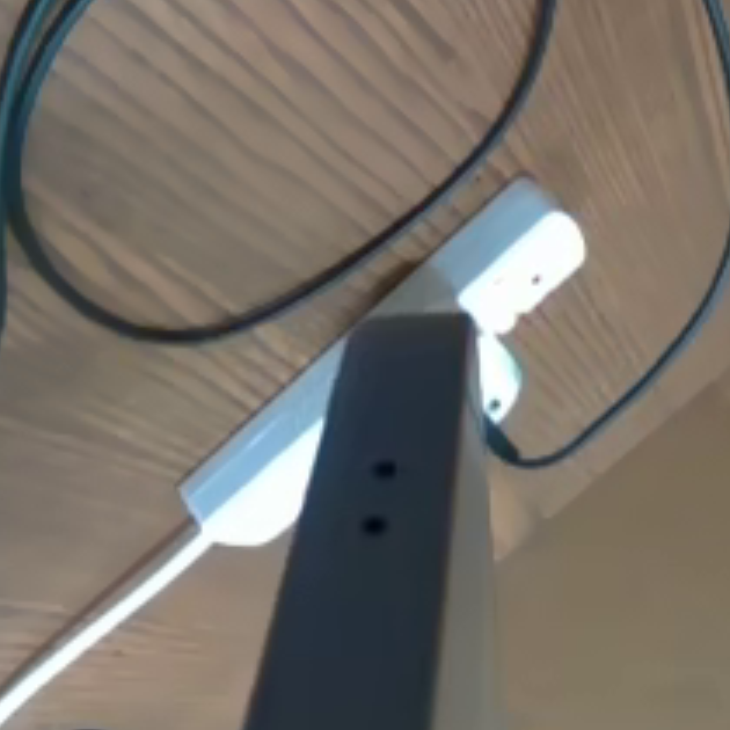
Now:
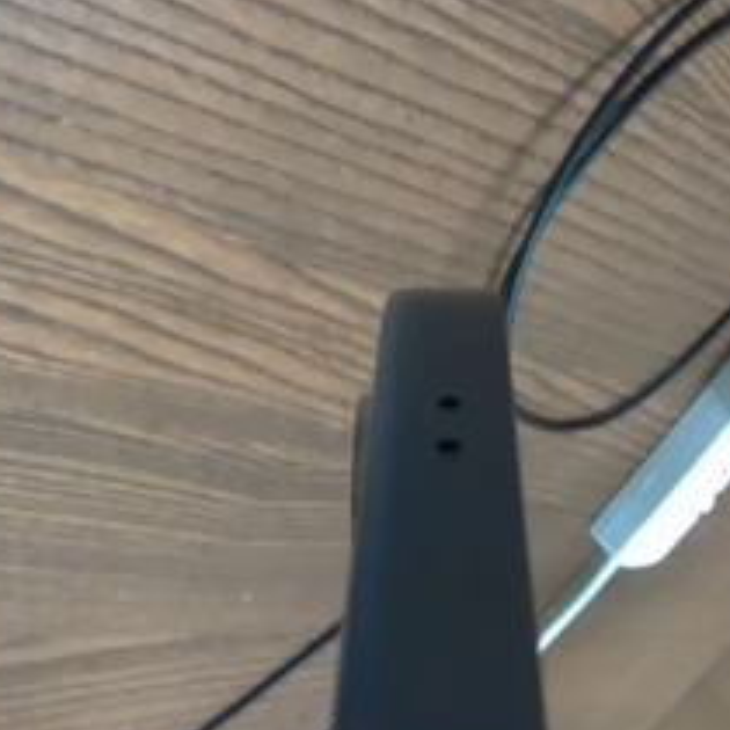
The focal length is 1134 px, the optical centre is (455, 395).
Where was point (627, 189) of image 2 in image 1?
out of view
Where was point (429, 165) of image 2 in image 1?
out of view
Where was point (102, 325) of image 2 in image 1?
out of view
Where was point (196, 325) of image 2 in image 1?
out of view
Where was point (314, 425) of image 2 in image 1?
out of view
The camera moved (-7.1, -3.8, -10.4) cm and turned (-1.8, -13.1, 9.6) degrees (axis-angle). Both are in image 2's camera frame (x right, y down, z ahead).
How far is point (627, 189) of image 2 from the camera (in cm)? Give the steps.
Same point in image 1: out of view, so can't triangulate
Depth by eye ≈ 42.6 cm
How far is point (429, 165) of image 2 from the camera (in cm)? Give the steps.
Same point in image 1: out of view, so can't triangulate
Depth by eye ≈ 35.3 cm
